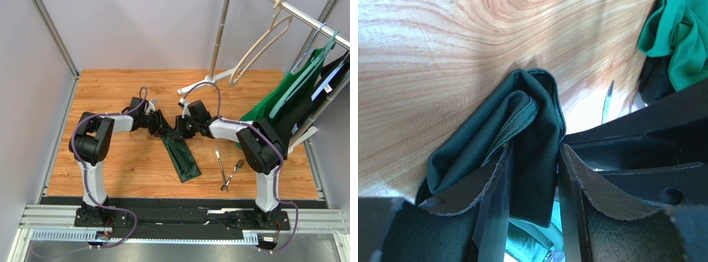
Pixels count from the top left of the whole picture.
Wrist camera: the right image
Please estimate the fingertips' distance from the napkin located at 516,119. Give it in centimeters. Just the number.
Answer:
2.5
